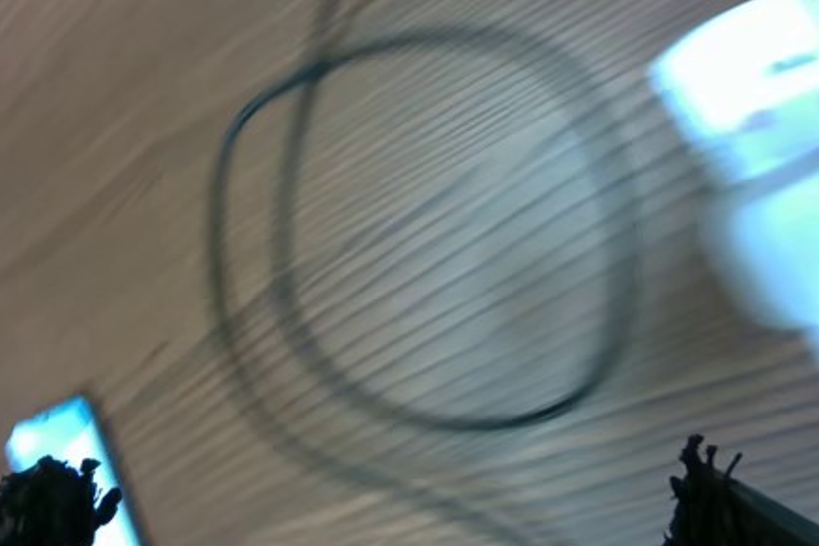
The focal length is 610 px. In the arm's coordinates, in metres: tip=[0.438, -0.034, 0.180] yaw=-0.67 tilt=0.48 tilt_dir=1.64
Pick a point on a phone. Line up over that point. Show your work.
Phone: pixel (58, 434)
Spot straight below the gripper: (528, 321)
Gap right in the image ≈ -0.278 m
Gap up in the image ≈ -0.085 m
Image right, in the arm's axes = (cos(yaw), sin(yaw)) = (cos(-0.67), sin(-0.67)) = (0.784, -0.621)
Image up, in the arm's axes = (-sin(yaw), cos(yaw)) = (0.621, 0.784)
Move = gap right · image right + gap up · image up = -0.278 · (0.784, -0.621) + (-0.085) · (0.621, 0.784) = (-0.271, 0.106) m
Target = tip + move = (0.438, -0.034) + (-0.271, 0.106) = (0.167, 0.072) m
Distance to move = √((-0.271)² + 0.106²) = 0.291 m
Lined up to begin with (within 0.02 m)? 0.291 ≥ 0.02, so no
